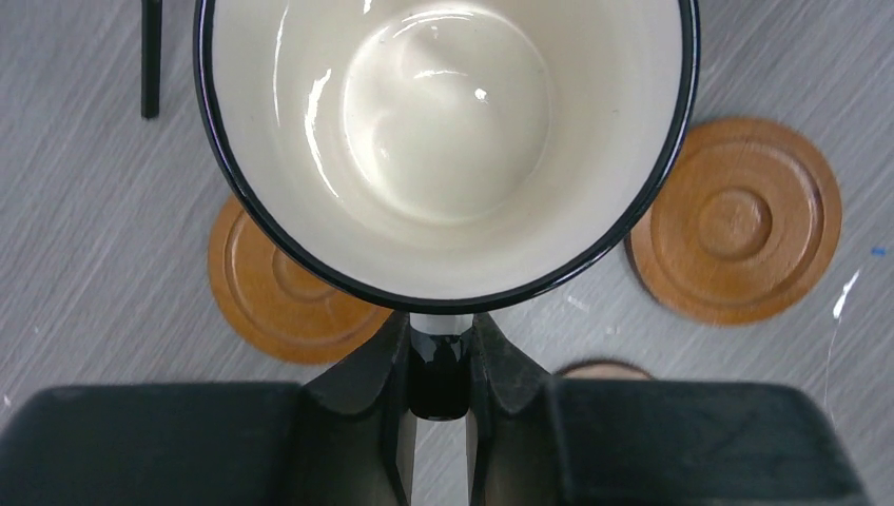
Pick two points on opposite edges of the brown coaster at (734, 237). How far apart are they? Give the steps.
Physical span ≈ 10.8 cm
Opposite edges: (691, 316), (797, 132)
Apparent span = √((797 - 691)² + (316 - 132)²) = 212 px
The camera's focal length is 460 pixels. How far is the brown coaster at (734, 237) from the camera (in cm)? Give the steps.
Depth = focal length × physical span / apparent span = 460 × 10.8 / 212 = 23.4 cm
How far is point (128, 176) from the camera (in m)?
0.250
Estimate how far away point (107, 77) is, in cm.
24.4
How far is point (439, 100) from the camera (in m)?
0.114
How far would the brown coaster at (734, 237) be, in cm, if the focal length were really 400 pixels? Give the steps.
Depth = focal length × physical span / apparent span = 400 × 10.8 / 212 = 20.4 cm
